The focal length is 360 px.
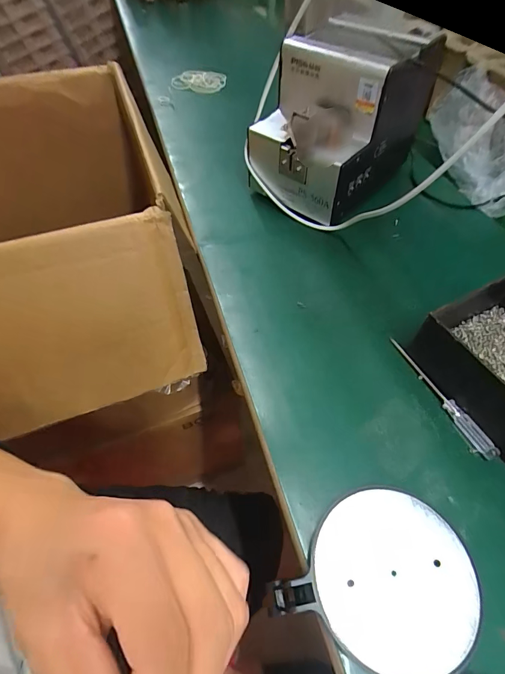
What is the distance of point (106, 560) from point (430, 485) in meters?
0.220

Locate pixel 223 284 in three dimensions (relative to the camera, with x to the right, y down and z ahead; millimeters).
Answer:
(-31, -55, 383)

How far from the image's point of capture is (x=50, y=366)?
35.9cm

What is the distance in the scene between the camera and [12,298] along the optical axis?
1.076ft

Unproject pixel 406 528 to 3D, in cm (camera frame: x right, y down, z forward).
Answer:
(10.0, 12.4, 23.6)

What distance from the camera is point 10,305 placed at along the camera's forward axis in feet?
1.081

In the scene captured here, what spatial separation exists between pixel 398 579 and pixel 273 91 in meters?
0.462

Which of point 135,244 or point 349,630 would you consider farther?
point 135,244

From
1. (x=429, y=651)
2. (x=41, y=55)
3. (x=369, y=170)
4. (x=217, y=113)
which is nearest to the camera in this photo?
(x=429, y=651)

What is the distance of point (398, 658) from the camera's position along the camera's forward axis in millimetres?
197

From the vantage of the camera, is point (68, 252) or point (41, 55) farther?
point (41, 55)

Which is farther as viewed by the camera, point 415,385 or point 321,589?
point 415,385

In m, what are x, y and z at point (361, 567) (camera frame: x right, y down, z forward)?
(0.067, 0.141, 0.223)

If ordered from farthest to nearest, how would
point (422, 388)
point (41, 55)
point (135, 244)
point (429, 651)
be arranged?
point (41, 55) > point (135, 244) > point (422, 388) > point (429, 651)

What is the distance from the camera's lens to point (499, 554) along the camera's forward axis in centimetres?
23.4

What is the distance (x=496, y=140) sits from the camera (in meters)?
0.421

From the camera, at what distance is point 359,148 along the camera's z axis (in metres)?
0.364

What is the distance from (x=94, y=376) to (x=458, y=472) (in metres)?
0.337

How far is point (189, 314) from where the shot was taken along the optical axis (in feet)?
1.287

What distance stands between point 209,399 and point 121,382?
30.1 centimetres

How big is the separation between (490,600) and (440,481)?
69mm

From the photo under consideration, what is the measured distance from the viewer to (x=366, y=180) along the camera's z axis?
1.324ft
